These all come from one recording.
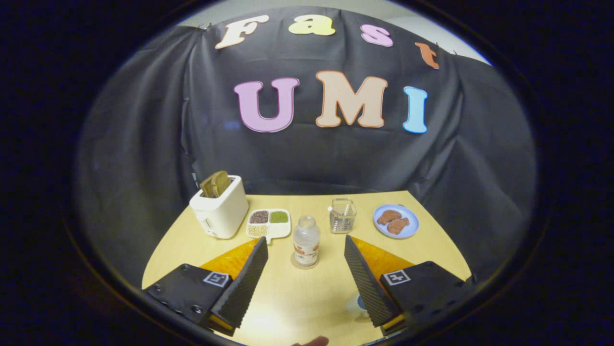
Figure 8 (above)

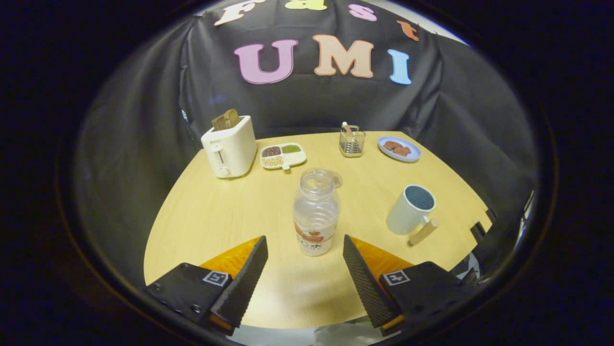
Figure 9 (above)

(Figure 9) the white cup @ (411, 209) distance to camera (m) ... 0.235
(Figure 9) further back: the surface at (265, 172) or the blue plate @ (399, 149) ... blue plate @ (399, 149)
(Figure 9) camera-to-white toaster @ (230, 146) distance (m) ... 0.374
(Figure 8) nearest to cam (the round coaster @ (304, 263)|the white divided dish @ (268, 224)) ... round coaster
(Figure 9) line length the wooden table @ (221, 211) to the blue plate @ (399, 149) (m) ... 0.675
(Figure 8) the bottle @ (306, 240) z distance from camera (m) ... 0.303
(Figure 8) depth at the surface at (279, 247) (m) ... 0.415
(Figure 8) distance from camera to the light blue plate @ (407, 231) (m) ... 0.450
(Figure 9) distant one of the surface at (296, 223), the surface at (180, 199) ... surface at (180, 199)
